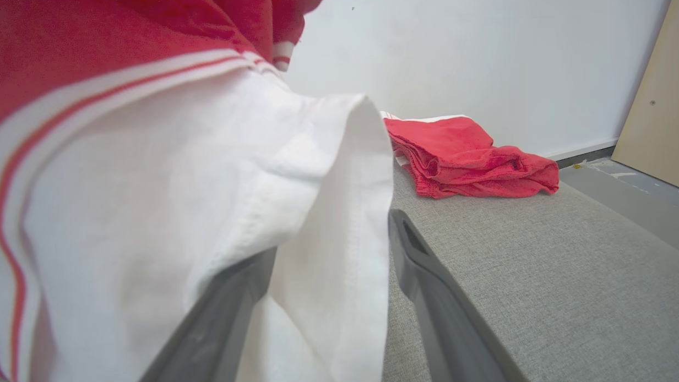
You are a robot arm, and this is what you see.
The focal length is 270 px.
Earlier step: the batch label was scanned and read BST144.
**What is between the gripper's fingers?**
The white edge of a piece of fabric is between the gripper's fingers.

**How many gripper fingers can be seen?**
Two gripper fingers can be seen.

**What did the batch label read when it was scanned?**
BST144

**Estimate how far from the lens the point at (x=229, y=304) is.**
2.7 in

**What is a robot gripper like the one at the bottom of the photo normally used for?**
Grasping and moving objects

**Compute the depth difference, the point at (x=642, y=97) minus the point at (x=256, y=280).**
26.0 in

**Quick one: depth of the folded red garment at (x=464, y=158)?**
10.1 in

